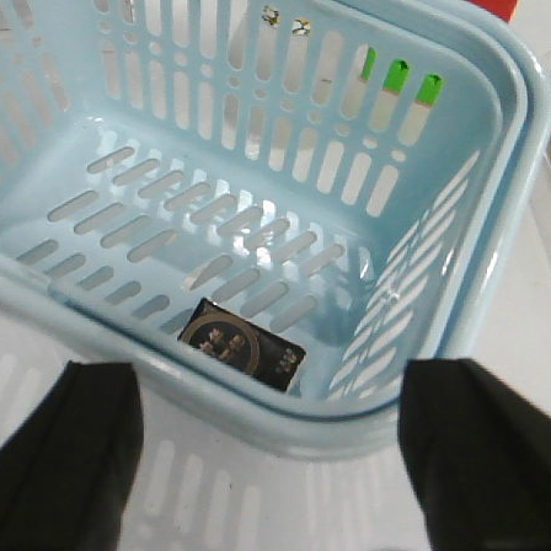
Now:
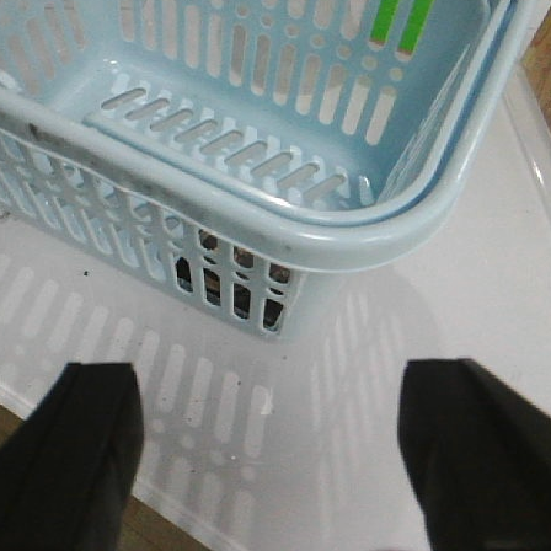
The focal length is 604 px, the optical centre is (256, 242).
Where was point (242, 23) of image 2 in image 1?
[235, 93]
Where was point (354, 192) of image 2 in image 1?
[354, 265]
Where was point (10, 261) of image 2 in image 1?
out of view
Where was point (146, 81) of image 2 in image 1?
[135, 139]
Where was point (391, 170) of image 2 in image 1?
[393, 248]
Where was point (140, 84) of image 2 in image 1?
[128, 142]
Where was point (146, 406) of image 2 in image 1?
[133, 513]
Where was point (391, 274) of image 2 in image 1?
hidden
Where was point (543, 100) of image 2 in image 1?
out of view
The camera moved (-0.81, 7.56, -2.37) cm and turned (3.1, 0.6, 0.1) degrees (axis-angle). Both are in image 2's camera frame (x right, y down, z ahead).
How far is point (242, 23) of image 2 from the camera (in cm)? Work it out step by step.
Same point in image 1: (235, 93)
Lens distortion: small
Corrected for the turn = (235, 93) rotated by (-3.1, -0.6, -0.1) degrees = (229, 127)
Disparity in y = 127 − 23 = 104 px
Pixels from centre = 127 − 242 = -115 px
Depth = (focal length × move down − pixels from centre × move ahead) / disparity = (604 × 7.56 − (-115) × (-2.37)) / 104 = (4566.24 − 272.55) / 104 = 4293.69 / 104 = 41.3 cm
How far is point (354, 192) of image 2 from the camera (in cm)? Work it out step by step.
Same point in image 1: (354, 265)
Lens distortion: small
Corrected for the turn = (354, 265) rotated by (-3.1, -0.6, -0.1) degrees = (348, 298)
Disparity in y = 298 − 192 = 106 px
Pixels from centre = 298 − 242 = 56 px
Depth = (focal length × move down − pixels from centre × move ahead) / disparity = (604 × 7.56 − 56 × (-2.37)) / 106 = (4566.24 − (-132.72)) / 106 = 4698.96 / 106 = 44.3 cm
